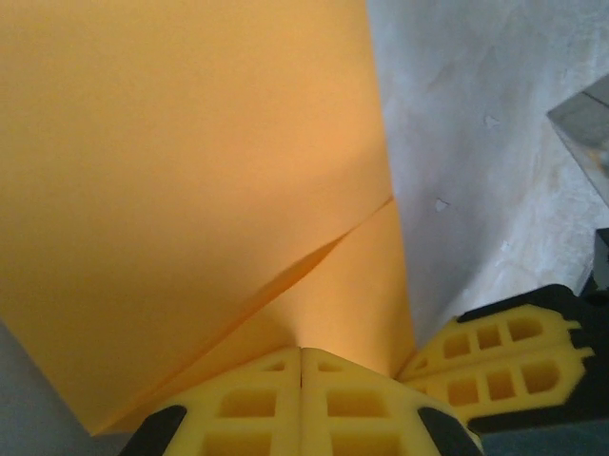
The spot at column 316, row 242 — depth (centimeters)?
10.0 centimeters
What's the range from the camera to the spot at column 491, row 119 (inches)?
6.5 inches
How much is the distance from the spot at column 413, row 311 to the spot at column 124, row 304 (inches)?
4.3 inches
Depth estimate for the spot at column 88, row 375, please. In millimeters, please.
66 millimeters
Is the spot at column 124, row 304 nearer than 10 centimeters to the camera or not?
Yes
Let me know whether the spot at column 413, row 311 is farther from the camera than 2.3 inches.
Yes
